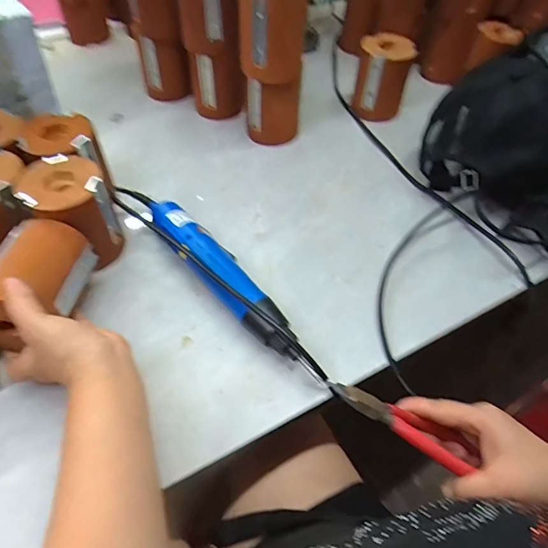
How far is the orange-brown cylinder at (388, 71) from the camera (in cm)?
62.9
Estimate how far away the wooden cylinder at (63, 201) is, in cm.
44.4
